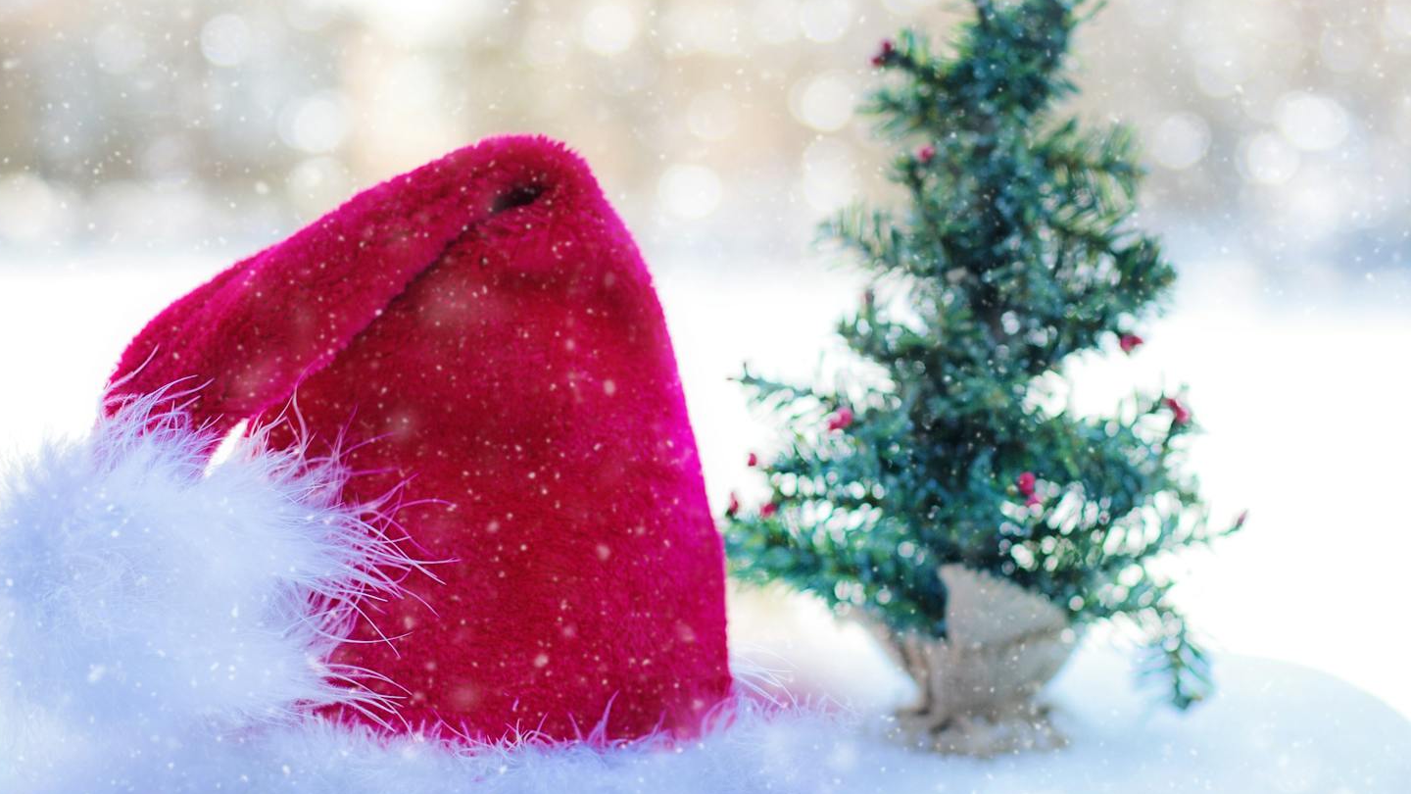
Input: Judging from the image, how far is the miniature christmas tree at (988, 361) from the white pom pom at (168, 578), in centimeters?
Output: 36.2cm
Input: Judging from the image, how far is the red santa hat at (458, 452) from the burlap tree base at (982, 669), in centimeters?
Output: 26.5cm
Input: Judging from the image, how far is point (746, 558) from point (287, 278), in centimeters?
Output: 25.5cm
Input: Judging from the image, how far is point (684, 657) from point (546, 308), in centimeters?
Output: 14.7cm
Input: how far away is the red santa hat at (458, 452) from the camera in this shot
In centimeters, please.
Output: 68.7cm
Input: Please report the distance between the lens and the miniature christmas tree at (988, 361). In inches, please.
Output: 32.0in
